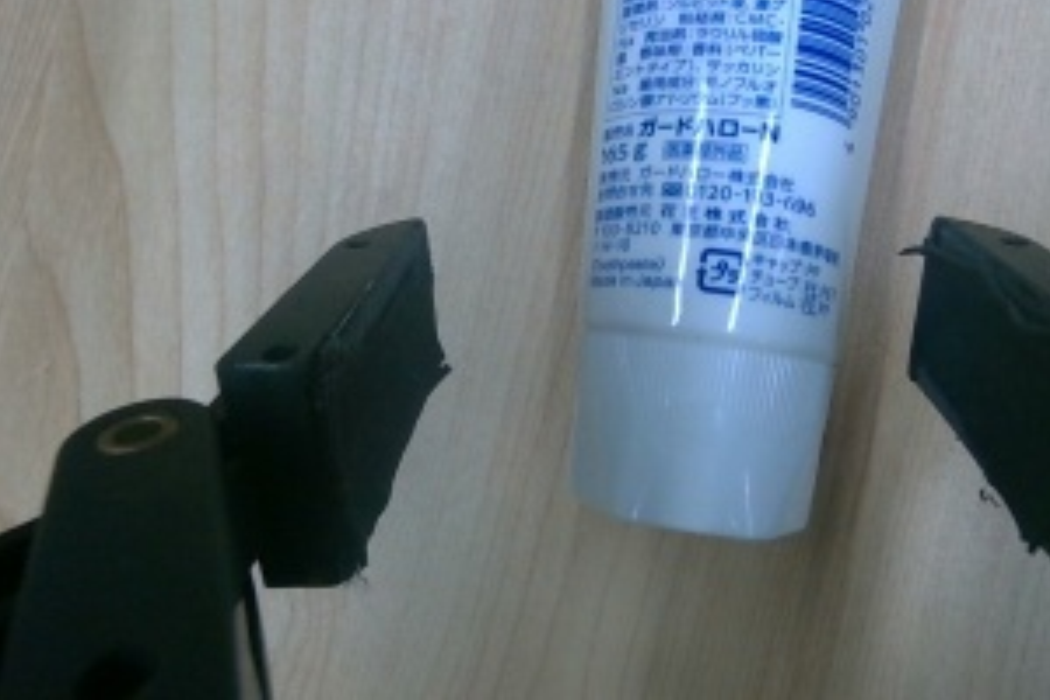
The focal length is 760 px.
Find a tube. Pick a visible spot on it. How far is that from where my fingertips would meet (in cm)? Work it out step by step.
Where the fingertips would meet: pixel (691, 294), depth ~ 11.2 cm
Tube: pixel (722, 211), depth ~ 10.2 cm
Forward = object depth - fingertip depth = 10.2 - 11.2 = -1.0 cm
Right of the fingertips ~ 0.3 cm
Down from the fingertips ~ -1.1 cm
Distance = sqrt(forward**2 + right**2 + down**2) = sqrt((-1.0)**2 + 0.3**2 + (-1.1)**2) = 1.5 cm
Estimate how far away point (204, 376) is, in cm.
15.2
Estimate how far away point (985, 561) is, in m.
0.13
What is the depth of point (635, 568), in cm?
14.1
